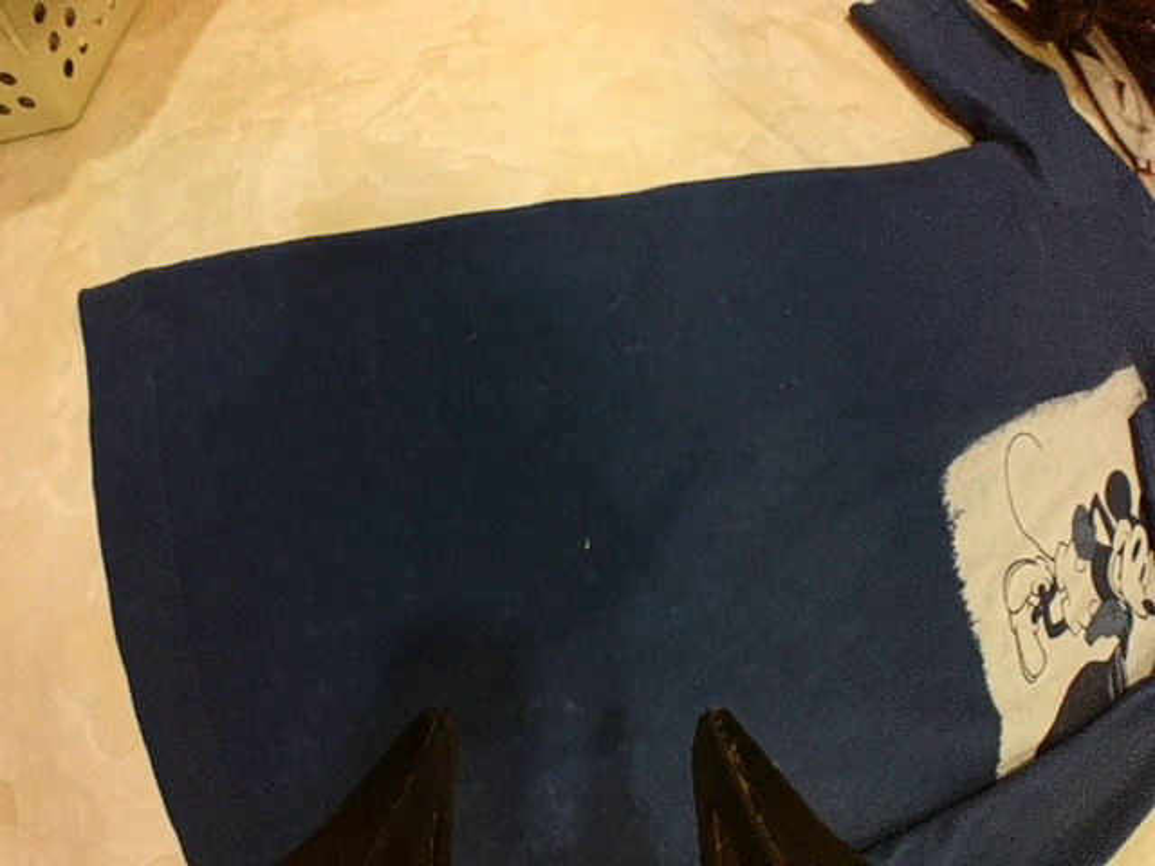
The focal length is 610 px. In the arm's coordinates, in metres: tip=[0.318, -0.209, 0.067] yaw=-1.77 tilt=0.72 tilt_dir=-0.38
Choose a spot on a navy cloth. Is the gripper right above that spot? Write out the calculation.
Navy cloth: pixel (567, 473)
Where the gripper would land: (536, 685)
Offset right in the picture ≈ 0.008 m
Offset up in the picture ≈ 0.059 m
Picture right, in the arm's axes = (cos(yaw), sin(yaw)) = (cos(-1.77), sin(-1.77)) = (-0.198, -0.980)
Picture up, in the arm's axes = (-sin(yaw), cos(yaw)) = (0.980, -0.198)
Move = offset right * picture right + offset up * picture up = 0.008 * (-0.198, -0.980) + 0.059 * (0.980, -0.198) = (0.056, -0.020) m
New position = tip + move = (0.318, -0.209) + (0.056, -0.020) = (0.374, -0.229) m
Length of the move = sqrt(0.056^2 + (-0.020)^2) = 0.059 m
Lined up (within 0.02 m)? 0.059 >= 0.02, so no
